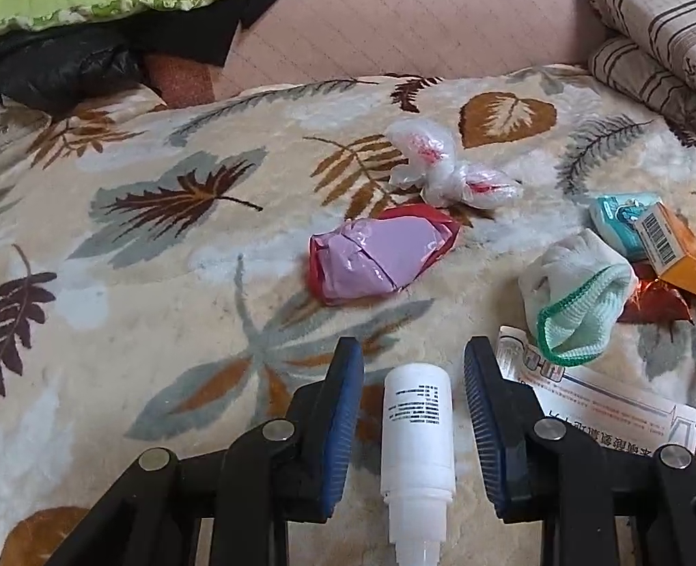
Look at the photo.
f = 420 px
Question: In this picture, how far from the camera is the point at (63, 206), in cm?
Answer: 29.9 centimeters

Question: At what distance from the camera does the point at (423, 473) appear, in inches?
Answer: 5.8 inches

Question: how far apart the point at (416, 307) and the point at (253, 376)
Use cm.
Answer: 9.7 centimeters

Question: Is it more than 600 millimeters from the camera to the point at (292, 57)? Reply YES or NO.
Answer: NO

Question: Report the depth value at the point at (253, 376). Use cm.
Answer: 20.2 centimeters

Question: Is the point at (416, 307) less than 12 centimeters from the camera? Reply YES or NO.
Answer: NO

